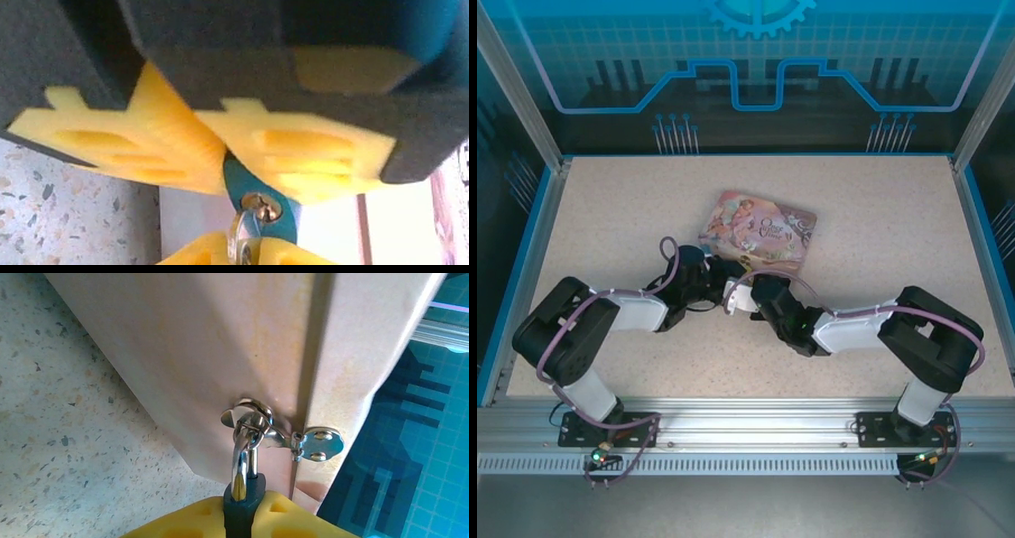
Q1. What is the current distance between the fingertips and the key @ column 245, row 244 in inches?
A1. 0.5

